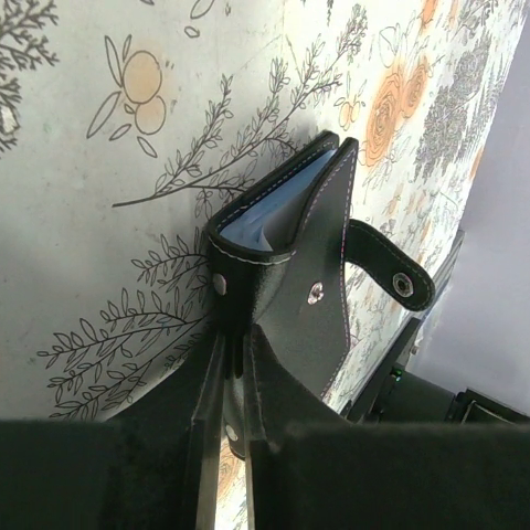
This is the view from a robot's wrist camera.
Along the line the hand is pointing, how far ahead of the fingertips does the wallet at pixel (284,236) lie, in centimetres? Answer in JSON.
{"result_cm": 0.7}

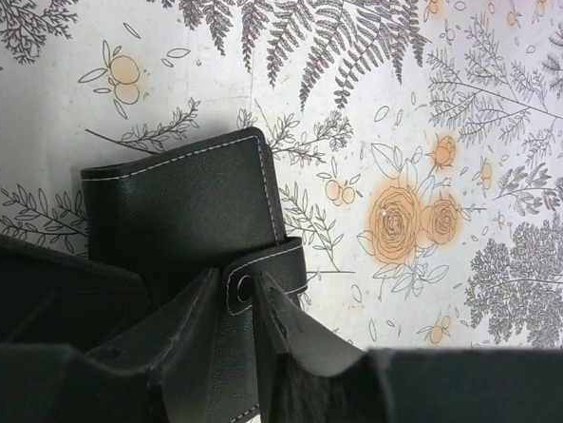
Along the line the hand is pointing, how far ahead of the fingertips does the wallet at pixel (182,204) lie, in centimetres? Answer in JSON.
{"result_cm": 1.3}

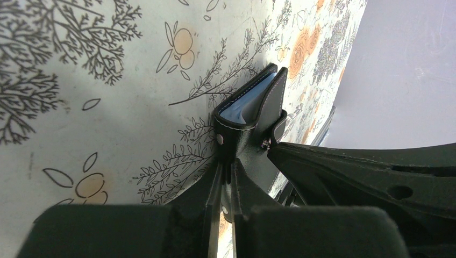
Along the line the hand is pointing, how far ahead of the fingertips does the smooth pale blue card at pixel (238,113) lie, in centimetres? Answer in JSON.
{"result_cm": 0.6}

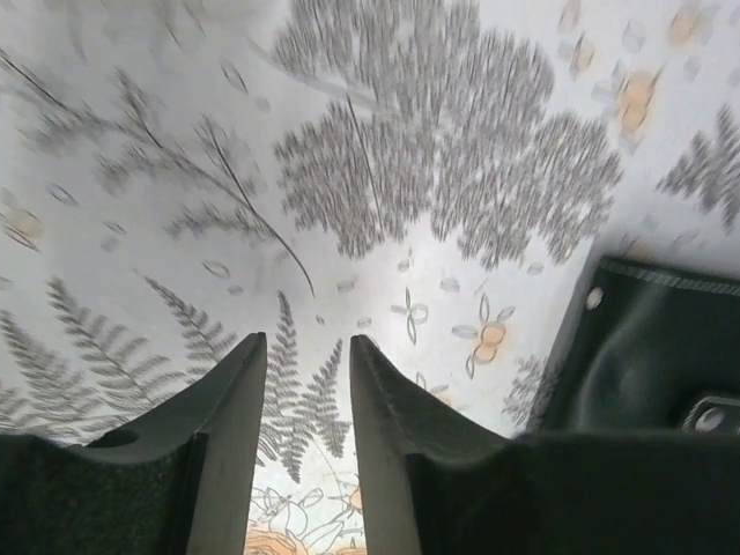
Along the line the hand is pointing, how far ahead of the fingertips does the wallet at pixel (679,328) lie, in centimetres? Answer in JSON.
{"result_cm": 2.1}

